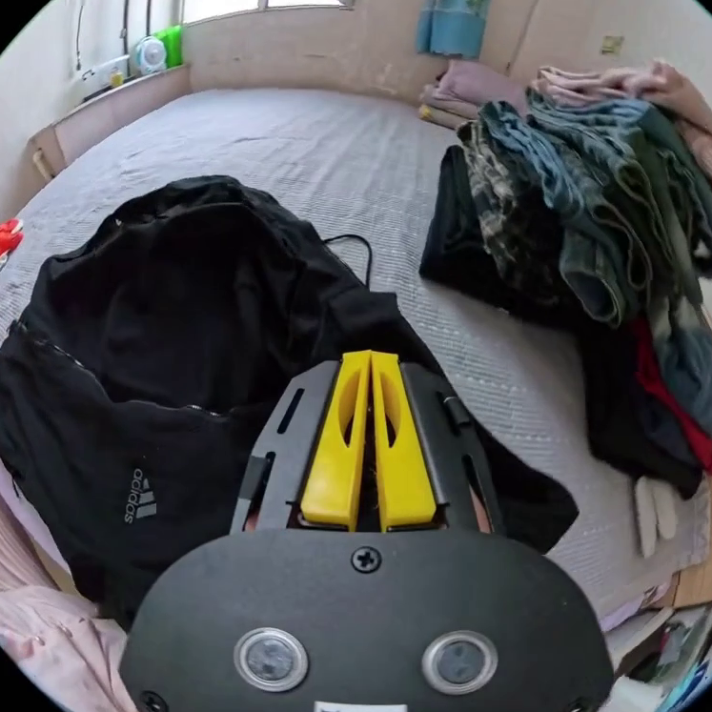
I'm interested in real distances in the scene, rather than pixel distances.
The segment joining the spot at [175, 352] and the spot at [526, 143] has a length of 50.9 centimeters.
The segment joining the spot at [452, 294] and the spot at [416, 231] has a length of 15.2 centimeters.
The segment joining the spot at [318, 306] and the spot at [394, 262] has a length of 15.6 centimeters.
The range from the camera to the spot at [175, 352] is 27.0 centimeters.
